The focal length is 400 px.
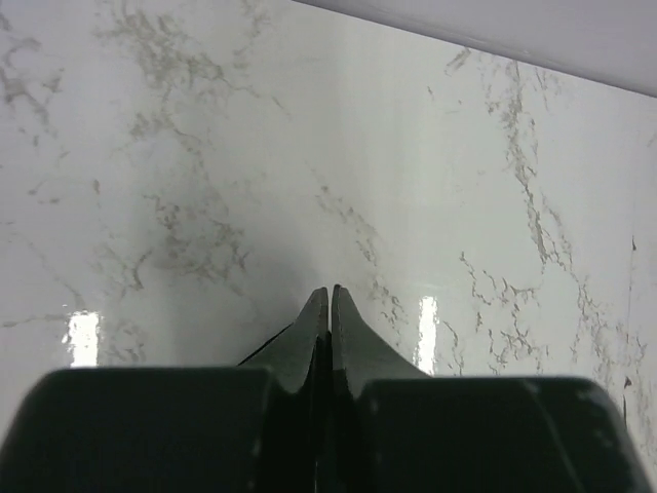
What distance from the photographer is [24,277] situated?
12.4cm

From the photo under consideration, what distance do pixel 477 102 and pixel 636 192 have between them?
12.8 cm

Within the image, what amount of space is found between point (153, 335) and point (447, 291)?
12.5 centimetres

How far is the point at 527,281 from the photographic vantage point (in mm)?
206

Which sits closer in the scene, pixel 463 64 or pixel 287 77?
pixel 287 77

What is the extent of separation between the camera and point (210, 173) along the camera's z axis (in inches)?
5.67

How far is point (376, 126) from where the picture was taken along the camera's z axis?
169mm

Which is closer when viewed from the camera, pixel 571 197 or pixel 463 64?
pixel 463 64

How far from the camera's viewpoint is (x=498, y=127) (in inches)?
7.66

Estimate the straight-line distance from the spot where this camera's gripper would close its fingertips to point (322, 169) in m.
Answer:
0.051

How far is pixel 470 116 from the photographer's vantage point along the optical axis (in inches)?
7.38

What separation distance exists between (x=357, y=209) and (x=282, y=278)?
0.042 m

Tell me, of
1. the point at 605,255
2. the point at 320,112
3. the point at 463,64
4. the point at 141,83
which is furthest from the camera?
the point at 605,255

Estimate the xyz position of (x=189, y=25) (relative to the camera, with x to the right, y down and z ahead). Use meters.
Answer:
(-0.050, -0.078, 0.139)

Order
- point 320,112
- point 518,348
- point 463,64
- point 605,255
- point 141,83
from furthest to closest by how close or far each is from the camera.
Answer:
point 605,255
point 518,348
point 463,64
point 320,112
point 141,83

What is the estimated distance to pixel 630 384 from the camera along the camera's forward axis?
243 mm

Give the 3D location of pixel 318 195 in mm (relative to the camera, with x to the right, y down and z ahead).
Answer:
(-6, -21, 160)

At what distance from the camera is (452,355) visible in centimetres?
18.9

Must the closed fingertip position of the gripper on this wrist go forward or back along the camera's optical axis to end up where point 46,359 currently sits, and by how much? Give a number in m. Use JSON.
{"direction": "back", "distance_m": 0.022}

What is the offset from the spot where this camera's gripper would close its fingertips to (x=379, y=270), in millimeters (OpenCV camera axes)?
(21, -9, 23)

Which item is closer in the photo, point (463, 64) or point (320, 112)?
point (320, 112)

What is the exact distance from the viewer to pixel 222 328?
0.486 feet

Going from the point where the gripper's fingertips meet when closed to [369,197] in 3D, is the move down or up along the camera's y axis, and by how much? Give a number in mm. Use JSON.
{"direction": "up", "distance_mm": 40}

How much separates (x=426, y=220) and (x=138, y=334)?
0.408 ft

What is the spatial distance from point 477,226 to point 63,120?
0.171 metres

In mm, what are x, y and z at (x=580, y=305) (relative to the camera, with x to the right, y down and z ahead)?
(138, 32, 223)

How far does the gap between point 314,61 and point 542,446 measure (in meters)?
0.156
